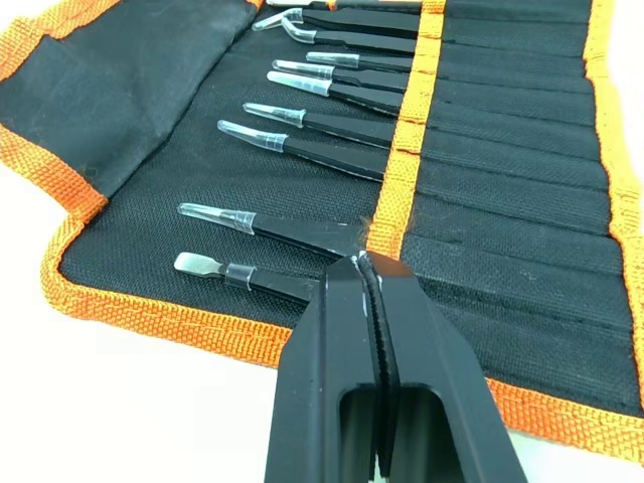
distance camera the spot at pixel 84,386
(in cm) Answer in a sentence.
The depth is 9.4 cm.
what's the real distance the spot at pixel 170,453 to the spot at pixel 293,68
(in cm) Tell me briefly.
roughly 12.8 cm
Depth of the spot at pixel 338,57 from the viewer? (in cm) Answer in a sentence.
Its depth is about 15.0 cm.
Determine the distance from the spot at pixel 481,18 to the spot at pixel 432,319. (in cm) Tell me briefly.
approx 13.9 cm
Out of the spot at pixel 481,18 and the spot at pixel 298,331, which is closer in? Tell me briefly.
Should be the spot at pixel 298,331.
Could you tell me how far apart the spot at pixel 298,331 and the spot at pixel 338,57 really are? (in cm) Answer in a sentence.
It's about 11.6 cm.
